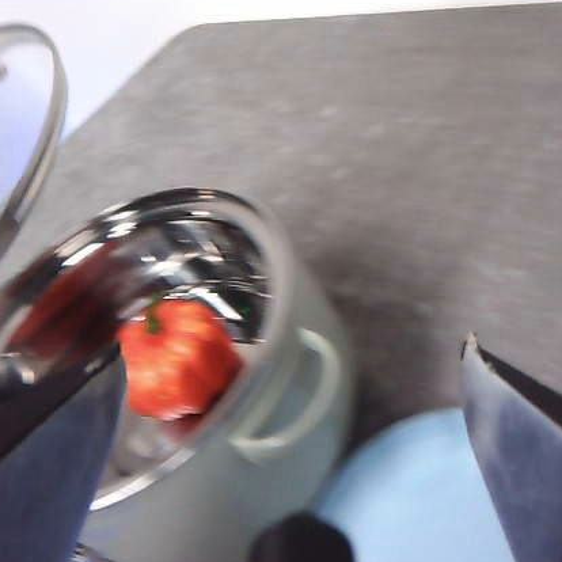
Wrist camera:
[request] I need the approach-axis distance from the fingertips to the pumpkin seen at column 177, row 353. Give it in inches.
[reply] 8.9 inches from the fingertips.
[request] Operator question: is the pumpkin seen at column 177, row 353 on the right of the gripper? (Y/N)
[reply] N.
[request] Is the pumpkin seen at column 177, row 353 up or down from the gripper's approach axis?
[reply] It's down.
